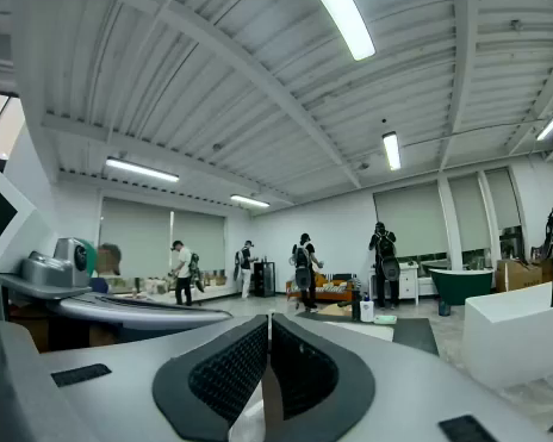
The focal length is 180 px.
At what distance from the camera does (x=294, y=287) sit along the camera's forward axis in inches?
166.33

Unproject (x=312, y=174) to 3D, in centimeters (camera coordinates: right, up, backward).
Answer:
(77.7, 99.4, -377.2)

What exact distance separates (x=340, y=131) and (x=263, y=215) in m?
3.833

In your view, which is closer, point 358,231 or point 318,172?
point 318,172

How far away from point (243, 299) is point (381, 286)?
334.3 centimetres

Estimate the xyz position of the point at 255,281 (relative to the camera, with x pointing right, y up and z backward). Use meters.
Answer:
(-0.598, -1.765, -5.026)

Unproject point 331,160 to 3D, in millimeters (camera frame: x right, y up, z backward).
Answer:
(1025, 1126, -3198)

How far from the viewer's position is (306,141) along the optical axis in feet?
8.550

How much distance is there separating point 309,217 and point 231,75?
3964 mm

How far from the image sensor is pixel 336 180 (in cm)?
410.2

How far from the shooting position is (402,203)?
3650mm

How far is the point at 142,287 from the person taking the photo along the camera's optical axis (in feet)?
11.012

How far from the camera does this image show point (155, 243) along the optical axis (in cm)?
381.7

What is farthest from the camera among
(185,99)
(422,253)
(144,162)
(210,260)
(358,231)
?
(210,260)

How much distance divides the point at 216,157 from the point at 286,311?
3247 mm

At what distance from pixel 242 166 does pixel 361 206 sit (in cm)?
292.7

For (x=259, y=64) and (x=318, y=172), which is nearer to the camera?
(x=259, y=64)

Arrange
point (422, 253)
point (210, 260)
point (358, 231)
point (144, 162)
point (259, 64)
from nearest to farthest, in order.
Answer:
point (259, 64), point (144, 162), point (422, 253), point (358, 231), point (210, 260)

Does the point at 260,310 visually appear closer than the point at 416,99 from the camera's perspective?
No

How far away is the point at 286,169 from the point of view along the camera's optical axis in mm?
3517

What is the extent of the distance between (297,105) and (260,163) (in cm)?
149.8

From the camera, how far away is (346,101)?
1860mm

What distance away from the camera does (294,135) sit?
97.19 inches
